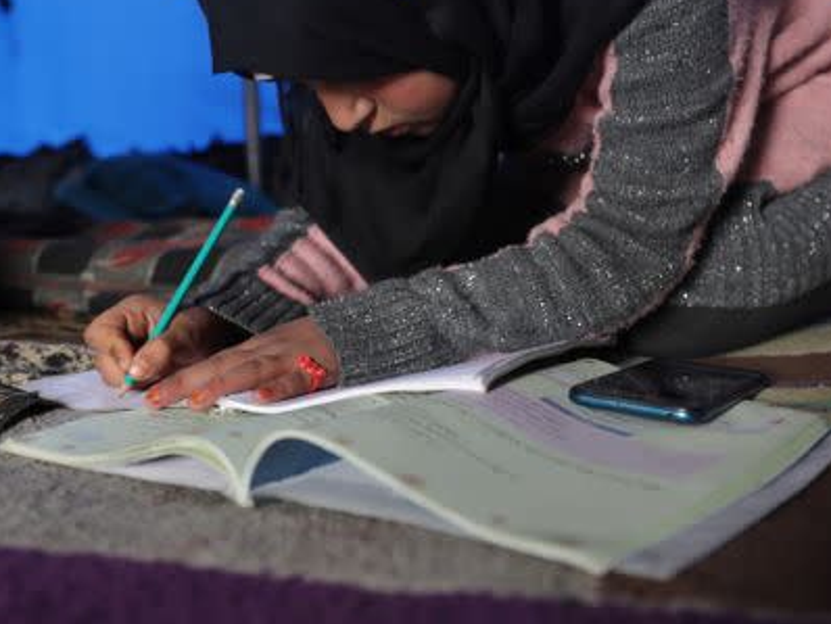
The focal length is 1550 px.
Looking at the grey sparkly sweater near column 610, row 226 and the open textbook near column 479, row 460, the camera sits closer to the open textbook.
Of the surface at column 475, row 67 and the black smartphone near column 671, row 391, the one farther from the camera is the surface at column 475, row 67.
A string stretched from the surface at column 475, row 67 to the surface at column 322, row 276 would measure 9.0 in.
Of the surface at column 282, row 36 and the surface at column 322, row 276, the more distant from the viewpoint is the surface at column 322, row 276.
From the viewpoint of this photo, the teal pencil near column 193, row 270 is 40.4 in away.
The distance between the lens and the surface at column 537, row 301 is 39.1 in.
